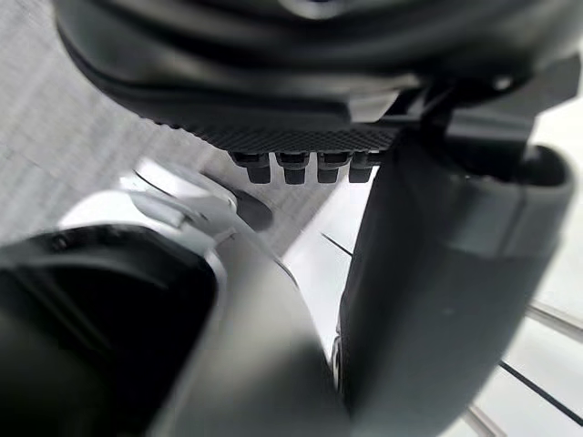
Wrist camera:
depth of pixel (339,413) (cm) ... 7.1
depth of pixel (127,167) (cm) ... 58.5
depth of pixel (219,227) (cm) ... 11.3
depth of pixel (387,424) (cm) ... 7.1
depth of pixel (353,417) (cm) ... 7.3
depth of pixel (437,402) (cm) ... 6.5
